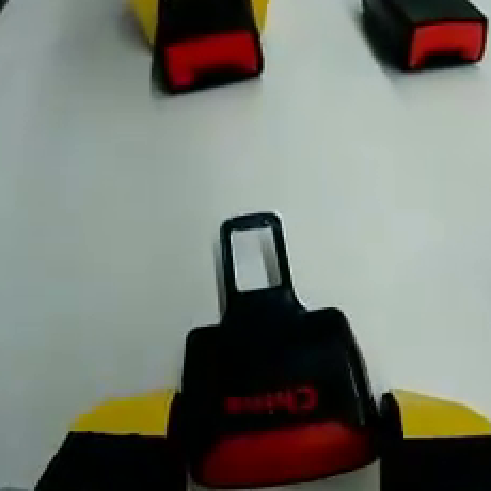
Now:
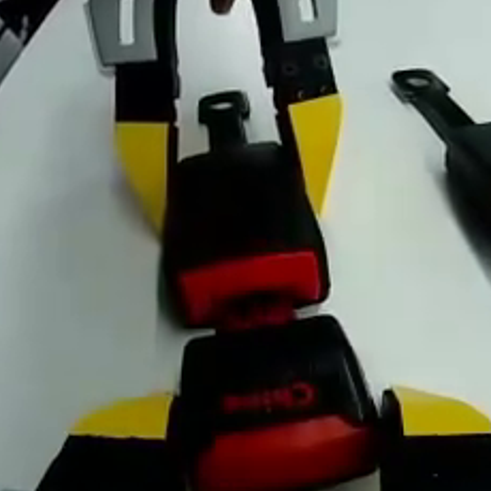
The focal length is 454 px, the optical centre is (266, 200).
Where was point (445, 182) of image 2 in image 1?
[361, 18]
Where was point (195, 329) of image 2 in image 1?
[176, 97]
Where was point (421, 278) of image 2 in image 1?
[331, 67]
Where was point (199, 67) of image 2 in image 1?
out of view
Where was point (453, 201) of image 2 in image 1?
[365, 29]
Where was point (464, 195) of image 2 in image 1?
[373, 24]
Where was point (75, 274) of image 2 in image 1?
[88, 75]
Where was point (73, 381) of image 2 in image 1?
[83, 131]
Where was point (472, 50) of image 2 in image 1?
out of view
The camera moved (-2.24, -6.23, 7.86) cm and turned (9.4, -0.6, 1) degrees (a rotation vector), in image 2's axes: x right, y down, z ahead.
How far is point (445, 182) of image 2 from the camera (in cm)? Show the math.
Same point in image 1: (361, 18)
Lens distortion: too large to triangulate
Depth ≈ 20.0 cm
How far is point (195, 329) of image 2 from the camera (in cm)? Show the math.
Same point in image 1: (176, 97)
Lens distortion: too large to triangulate
Depth ≈ 15.5 cm
